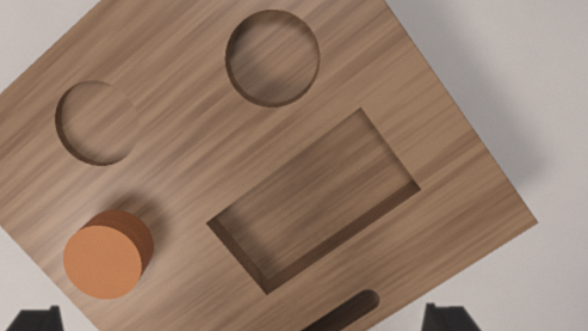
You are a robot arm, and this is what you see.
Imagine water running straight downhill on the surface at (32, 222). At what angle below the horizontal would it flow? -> about 0°
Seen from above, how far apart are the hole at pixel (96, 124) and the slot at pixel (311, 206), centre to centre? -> about 9.9 cm
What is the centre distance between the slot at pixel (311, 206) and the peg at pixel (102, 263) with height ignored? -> about 9.0 cm
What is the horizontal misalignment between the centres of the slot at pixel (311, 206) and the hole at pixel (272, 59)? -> about 6.5 cm
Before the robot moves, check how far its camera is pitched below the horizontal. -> about 76°
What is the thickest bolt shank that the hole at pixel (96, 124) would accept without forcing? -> about 3.7 cm
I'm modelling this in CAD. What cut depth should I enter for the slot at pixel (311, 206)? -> about 1.6 cm
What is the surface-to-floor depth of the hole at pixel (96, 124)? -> about 0.7 cm
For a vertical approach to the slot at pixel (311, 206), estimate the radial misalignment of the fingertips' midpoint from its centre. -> about 2.7 cm
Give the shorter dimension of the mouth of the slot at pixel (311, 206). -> about 4.5 cm
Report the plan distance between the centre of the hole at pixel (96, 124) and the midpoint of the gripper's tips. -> about 7.6 cm
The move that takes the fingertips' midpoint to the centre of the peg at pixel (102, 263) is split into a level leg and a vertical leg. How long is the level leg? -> about 8.1 cm
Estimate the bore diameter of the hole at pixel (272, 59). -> about 3.9 cm
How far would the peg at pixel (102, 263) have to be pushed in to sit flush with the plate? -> about 2.1 cm
